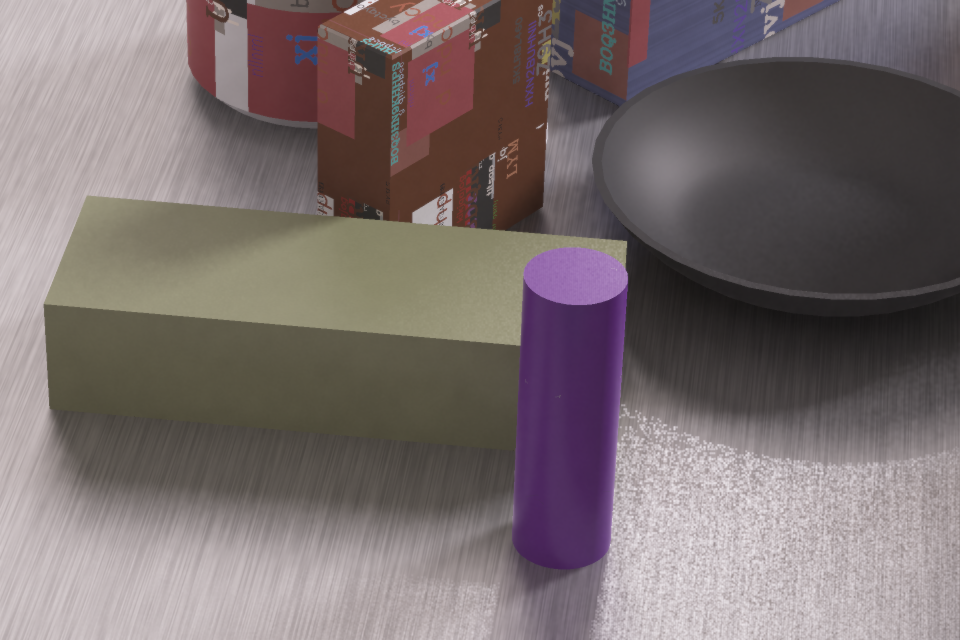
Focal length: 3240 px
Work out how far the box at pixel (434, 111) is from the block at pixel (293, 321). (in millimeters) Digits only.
89
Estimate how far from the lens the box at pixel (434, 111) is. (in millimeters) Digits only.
948
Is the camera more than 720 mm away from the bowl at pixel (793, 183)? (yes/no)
yes
